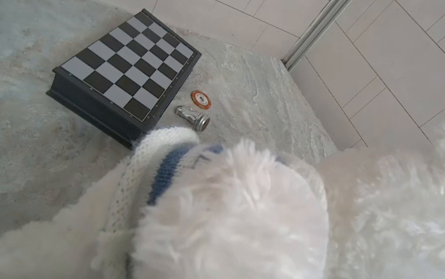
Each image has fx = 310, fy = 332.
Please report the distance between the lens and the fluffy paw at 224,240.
about 9.1 centimetres
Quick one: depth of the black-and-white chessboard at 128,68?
about 44.3 centimetres
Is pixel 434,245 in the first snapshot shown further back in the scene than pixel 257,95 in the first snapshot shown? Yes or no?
no
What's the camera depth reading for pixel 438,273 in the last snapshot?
about 10.9 centimetres
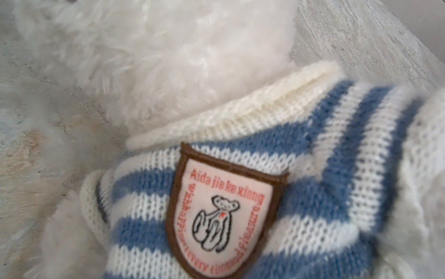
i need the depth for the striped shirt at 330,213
about 8.0 centimetres
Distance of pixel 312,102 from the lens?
about 9.7 centimetres
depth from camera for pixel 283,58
about 13.0 centimetres
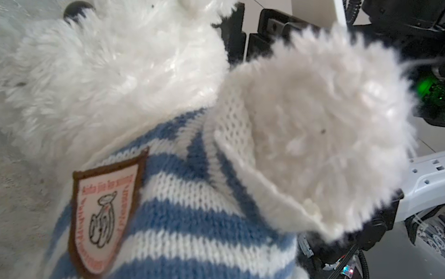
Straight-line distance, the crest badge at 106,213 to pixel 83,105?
about 5.9 centimetres
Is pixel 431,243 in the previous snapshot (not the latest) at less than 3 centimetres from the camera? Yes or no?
no
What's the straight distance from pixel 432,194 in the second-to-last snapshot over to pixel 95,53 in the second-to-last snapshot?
about 11.0 centimetres
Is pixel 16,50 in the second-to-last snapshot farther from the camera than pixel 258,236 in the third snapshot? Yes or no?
yes
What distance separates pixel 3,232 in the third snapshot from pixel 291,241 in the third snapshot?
about 28.9 centimetres
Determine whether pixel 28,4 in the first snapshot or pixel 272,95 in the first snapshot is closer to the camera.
pixel 28,4 in the first snapshot
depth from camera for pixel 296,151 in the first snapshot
about 65.4 centimetres
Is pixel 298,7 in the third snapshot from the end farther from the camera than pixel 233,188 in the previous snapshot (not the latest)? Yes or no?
yes
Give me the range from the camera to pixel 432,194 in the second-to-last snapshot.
about 7.1 centimetres
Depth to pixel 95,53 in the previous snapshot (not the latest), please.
about 11.0 centimetres
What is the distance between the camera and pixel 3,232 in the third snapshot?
about 27.3 centimetres
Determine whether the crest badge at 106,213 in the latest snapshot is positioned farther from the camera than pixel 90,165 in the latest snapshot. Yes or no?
no
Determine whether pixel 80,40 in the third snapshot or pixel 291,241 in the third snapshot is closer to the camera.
pixel 291,241 in the third snapshot
